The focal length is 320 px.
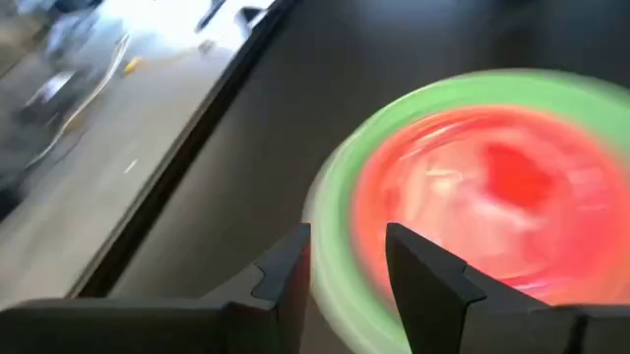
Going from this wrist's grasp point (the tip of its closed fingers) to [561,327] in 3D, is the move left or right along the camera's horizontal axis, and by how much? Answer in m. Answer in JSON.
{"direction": "right", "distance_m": 0.020}

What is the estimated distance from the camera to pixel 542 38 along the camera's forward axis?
36.1 cm

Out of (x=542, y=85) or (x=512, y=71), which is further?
(x=512, y=71)

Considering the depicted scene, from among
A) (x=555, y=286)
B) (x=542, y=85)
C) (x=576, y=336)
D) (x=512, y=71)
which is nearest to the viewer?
(x=576, y=336)

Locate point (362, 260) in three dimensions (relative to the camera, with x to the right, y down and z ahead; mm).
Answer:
(36, 64, 253)

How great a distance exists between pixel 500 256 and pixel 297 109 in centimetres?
29.9

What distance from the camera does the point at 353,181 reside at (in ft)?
0.96

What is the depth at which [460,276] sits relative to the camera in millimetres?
68

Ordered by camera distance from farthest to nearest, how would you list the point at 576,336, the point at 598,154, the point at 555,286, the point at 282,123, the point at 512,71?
the point at 282,123, the point at 512,71, the point at 598,154, the point at 555,286, the point at 576,336

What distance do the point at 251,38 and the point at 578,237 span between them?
0.53 meters

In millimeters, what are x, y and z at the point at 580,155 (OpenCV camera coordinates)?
(198, -18, 237)

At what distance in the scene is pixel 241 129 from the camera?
0.45 meters

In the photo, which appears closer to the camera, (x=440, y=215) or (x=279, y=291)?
(x=279, y=291)

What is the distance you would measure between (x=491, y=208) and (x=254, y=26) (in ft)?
1.66

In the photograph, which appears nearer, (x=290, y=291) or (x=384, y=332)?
(x=290, y=291)

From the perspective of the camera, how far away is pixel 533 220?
0.23m

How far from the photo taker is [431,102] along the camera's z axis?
12.18 inches

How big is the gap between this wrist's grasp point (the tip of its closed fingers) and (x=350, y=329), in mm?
157

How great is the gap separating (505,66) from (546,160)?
16.4 cm

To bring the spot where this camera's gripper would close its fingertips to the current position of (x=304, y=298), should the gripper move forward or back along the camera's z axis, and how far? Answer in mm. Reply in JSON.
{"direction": "back", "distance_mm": 21}

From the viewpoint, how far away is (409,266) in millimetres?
85

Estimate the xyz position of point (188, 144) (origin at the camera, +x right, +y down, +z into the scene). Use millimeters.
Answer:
(-186, -52, 459)

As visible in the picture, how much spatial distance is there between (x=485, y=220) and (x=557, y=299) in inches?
2.61

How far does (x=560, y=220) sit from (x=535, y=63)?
213 millimetres

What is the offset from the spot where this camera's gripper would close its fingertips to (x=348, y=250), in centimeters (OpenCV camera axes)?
(1.6, 3.9, 15.3)

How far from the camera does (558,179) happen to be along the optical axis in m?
0.23

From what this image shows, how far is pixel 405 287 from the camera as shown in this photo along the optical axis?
87 mm
